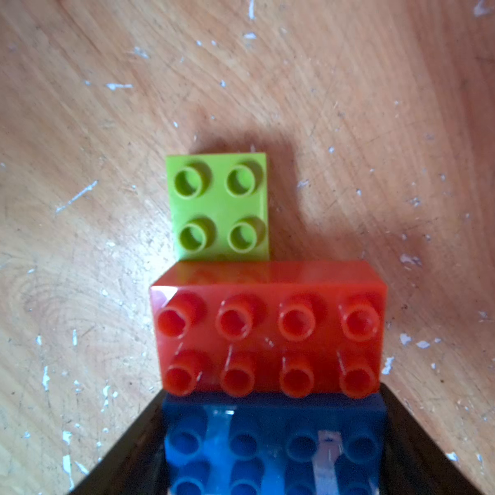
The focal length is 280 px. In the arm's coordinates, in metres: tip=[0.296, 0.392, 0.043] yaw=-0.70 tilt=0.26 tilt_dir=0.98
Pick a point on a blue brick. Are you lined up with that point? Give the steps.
Blue brick: at (226, 463)
Where the gripper would land: (276, 400)
Error right in the image ≈ -0.013 m
Error up in the image ≈ 0.002 m
Image right, in the arm's axes = (cos(yaw), sin(yaw)) = (cos(-0.70), sin(-0.70)) = (0.765, -0.644)
Image up, in the arm's axes = (-sin(yaw), cos(yaw)) = (0.644, 0.765)
Move = error right · image right + error up · image up = -0.013 · (0.765, -0.644) + 0.002 · (0.644, 0.765) = (-0.009, 0.010) m
New position = tip + move = (0.296, 0.392) + (-0.009, 0.010) = (0.287, 0.402) m
Length of the move = √((-0.009)² + 0.010²) = 0.013 m
Lined up (within 0.02 m)? 0.013 < 0.02, so yes
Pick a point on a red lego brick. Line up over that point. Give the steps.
Red lego brick: at (259, 325)
Where the gripper would land: (276, 400)
Error right in the image ≈ -0.005 m
Error up in the image ≈ 0.034 m
Image right, in the arm's axes = (cos(yaw), sin(yaw)) = (cos(-0.70), sin(-0.70)) = (0.765, -0.644)
Image up, in the arm's axes = (-sin(yaw), cos(yaw)) = (0.644, 0.765)
Move = error right · image right + error up · image up = -0.005 · (0.765, -0.644) + 0.034 · (0.644, 0.765) = (0.018, 0.029) m
New position = tip + move = (0.296, 0.392) + (0.018, 0.029) = (0.314, 0.421) m
Length of the move = √(0.018² + 0.029²) = 0.034 m
Lined up to begin with (within 0.02 m)? 0.034 ≥ 0.02, so no
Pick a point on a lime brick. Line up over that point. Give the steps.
Lime brick: at (215, 184)
Where the gripper would land: (276, 400)
Error right in the image ≈ -0.020 m
Error up in the image ≈ 0.067 m
Image right, in the arm's axes = (cos(yaw), sin(yaw)) = (cos(-0.70), sin(-0.70)) = (0.765, -0.644)
Image up, in the arm's axes = (-sin(yaw), cos(yaw)) = (0.644, 0.765)
Move = error right · image right + error up · image up = -0.020 · (0.765, -0.644) + 0.067 · (0.644, 0.765) = (0.028, 0.064) m
New position = tip + move = (0.296, 0.392) + (0.028, 0.064) = (0.324, 0.456) m
Length of the move = √(0.028² + 0.064²) = 0.070 m
Lined up to begin with (within 0.02 m)? 0.070 ≥ 0.02, so no
